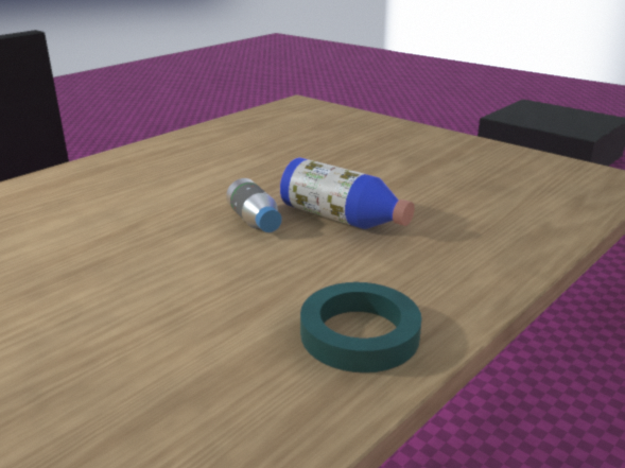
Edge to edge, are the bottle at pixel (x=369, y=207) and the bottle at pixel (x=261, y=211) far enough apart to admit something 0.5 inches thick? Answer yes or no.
Yes.

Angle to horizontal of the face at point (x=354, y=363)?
About 90°.

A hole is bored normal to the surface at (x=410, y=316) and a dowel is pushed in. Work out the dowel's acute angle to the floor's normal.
About 0°.

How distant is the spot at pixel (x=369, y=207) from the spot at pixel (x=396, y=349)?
About 9.8 inches.

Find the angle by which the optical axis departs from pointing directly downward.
About 63°.

